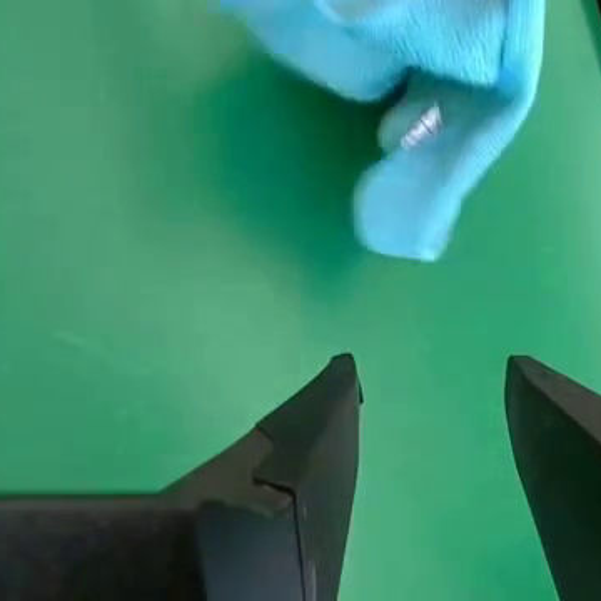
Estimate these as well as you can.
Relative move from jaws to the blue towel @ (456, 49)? Right by 0.025 m, then up by 0.076 m, then forward by 0.170 m
